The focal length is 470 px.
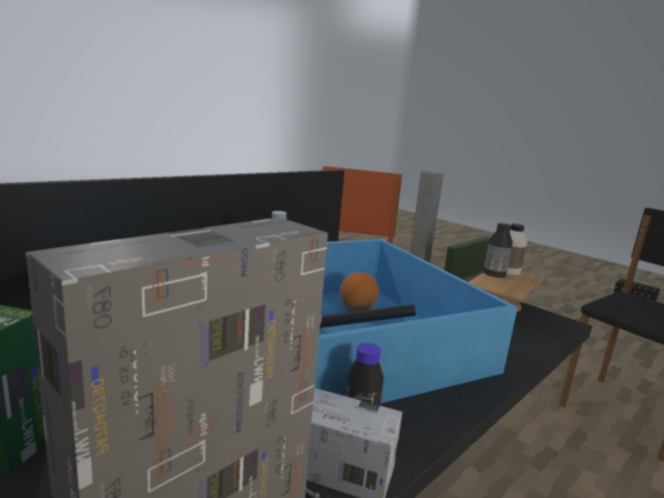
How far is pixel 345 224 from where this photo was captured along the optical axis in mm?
2534

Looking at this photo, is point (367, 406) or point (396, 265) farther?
point (396, 265)

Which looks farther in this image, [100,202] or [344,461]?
[100,202]

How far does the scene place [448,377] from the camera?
0.723 meters

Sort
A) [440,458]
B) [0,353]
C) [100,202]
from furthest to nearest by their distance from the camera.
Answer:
[100,202]
[440,458]
[0,353]

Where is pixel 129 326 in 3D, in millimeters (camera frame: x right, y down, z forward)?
(-111, 43, 256)

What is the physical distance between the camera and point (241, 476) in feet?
1.172

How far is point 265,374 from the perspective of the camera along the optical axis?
347 millimetres

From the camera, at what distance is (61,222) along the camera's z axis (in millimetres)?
907

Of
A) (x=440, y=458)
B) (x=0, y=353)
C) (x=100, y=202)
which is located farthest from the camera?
(x=100, y=202)

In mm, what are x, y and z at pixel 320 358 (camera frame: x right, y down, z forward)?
(-14, 141, 599)

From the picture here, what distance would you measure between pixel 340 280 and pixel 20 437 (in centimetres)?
67.1

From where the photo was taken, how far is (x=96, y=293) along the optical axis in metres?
0.238

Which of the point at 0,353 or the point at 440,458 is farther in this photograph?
the point at 440,458

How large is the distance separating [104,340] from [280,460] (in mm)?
204

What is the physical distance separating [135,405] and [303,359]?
138 millimetres

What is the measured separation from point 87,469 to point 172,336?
0.083 m

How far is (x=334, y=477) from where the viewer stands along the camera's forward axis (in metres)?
0.507

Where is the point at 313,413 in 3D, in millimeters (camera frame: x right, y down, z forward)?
(-21, 181, 514)

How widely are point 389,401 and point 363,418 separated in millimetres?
176

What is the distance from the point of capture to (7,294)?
873 mm

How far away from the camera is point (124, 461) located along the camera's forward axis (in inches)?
10.86

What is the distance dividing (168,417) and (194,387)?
23 mm
